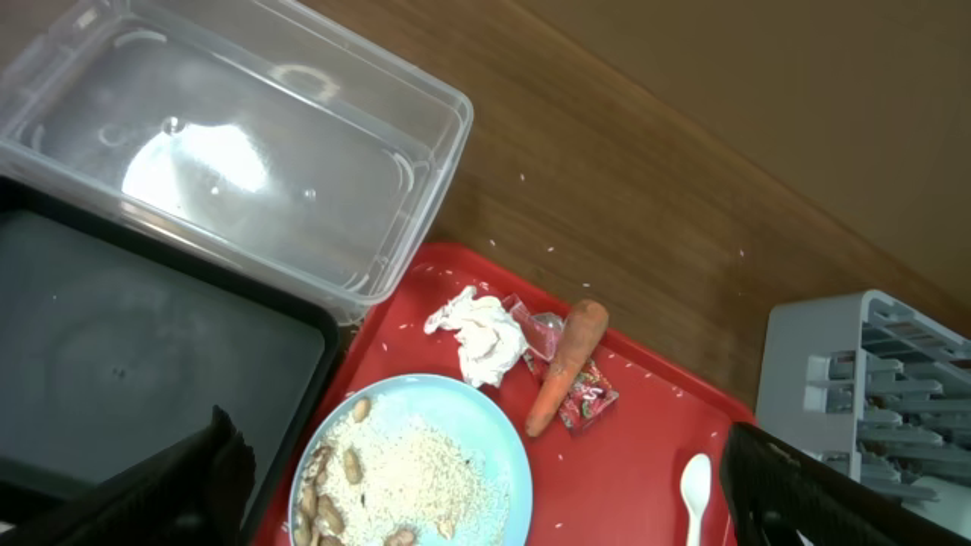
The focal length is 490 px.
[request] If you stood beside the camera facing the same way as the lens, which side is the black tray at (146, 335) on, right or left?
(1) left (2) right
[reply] (1)
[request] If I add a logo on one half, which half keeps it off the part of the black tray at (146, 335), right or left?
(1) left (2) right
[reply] (2)
